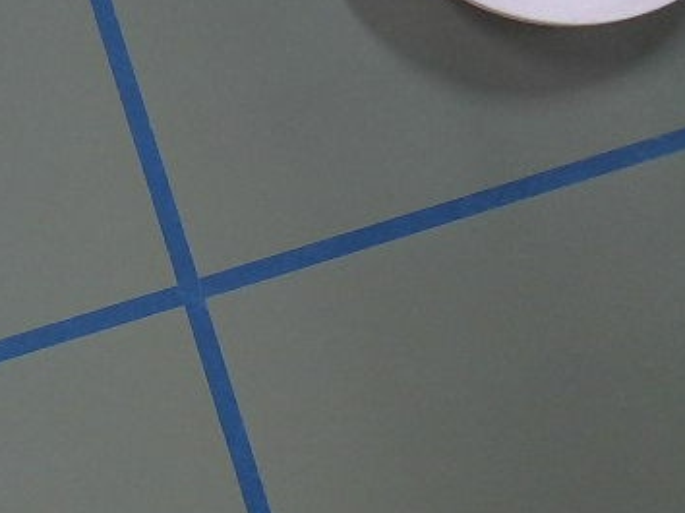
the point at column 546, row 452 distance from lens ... 41.8 cm
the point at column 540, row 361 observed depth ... 42.6 cm
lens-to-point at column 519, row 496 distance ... 41.3 cm
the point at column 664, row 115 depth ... 45.6 cm
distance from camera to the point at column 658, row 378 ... 42.9 cm
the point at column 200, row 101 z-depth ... 43.8 cm
